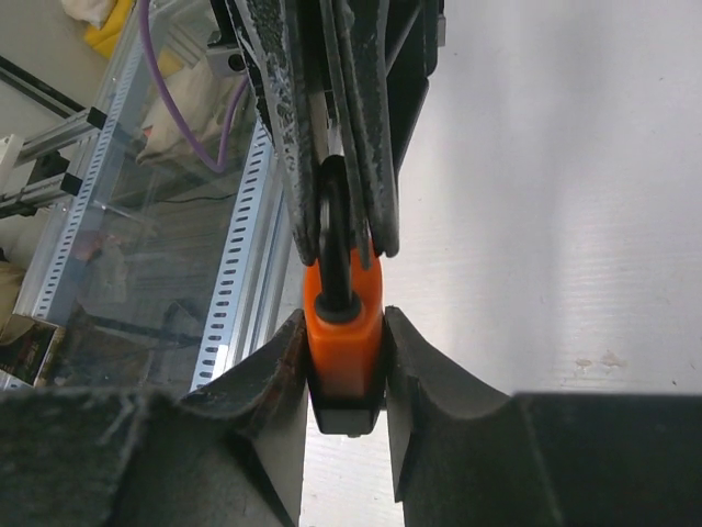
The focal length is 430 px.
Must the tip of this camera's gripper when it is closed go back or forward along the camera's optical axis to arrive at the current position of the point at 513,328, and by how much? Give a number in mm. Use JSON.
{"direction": "forward", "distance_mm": 107}

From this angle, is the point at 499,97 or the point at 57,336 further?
the point at 57,336

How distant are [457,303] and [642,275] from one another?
4.09 inches

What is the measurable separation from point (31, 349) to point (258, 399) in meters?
0.62

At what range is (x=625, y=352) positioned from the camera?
8.79 inches

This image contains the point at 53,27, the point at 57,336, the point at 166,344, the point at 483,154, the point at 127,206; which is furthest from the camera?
the point at 53,27

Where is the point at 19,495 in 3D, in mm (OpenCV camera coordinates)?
(-24, 16, 30)

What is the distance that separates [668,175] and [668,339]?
95 mm

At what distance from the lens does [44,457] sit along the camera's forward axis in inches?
1.24

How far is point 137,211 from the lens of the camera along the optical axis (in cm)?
56.9

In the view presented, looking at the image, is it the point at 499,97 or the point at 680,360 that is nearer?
the point at 680,360

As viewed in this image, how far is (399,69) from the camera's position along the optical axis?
13.0 centimetres

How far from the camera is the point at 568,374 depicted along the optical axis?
23.3 cm

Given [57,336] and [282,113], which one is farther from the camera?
[57,336]

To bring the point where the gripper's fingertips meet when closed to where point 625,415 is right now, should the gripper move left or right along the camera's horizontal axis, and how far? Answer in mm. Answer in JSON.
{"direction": "right", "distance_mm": 23}

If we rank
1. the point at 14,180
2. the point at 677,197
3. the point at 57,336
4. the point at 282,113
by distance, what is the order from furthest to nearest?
the point at 14,180 → the point at 57,336 → the point at 677,197 → the point at 282,113

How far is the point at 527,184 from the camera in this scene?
0.28 metres

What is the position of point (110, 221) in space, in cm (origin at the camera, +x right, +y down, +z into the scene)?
(-34.4, -6.4, 60.1)

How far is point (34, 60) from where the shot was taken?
2110 millimetres

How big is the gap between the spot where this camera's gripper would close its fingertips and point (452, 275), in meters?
0.16

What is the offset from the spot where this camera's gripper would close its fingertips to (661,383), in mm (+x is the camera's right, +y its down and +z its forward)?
(156, 41, 62)

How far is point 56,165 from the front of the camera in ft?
2.50

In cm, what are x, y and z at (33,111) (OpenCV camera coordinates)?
(-160.6, -77.9, 212.6)

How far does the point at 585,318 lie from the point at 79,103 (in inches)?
108.27

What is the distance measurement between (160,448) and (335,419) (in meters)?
0.09

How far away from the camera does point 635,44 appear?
277 millimetres

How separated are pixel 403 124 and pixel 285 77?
0.161ft
